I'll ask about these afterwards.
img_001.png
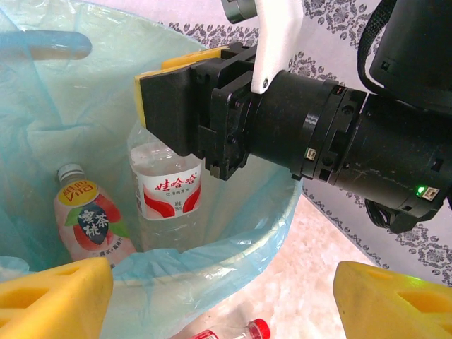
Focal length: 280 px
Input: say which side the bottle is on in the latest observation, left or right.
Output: left
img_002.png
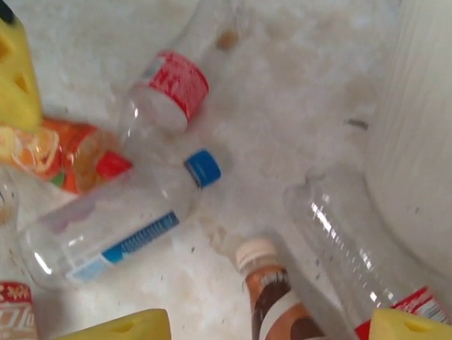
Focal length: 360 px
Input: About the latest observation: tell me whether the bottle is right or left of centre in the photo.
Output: left
